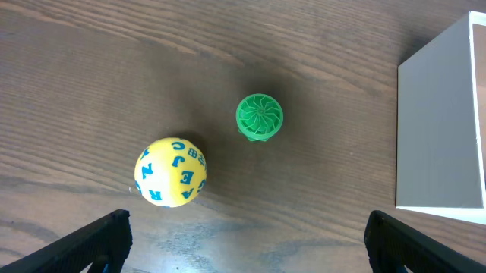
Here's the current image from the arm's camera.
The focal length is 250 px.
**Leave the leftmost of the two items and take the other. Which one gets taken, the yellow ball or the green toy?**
The green toy

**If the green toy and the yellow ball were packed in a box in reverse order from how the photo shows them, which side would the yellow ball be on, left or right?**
Right

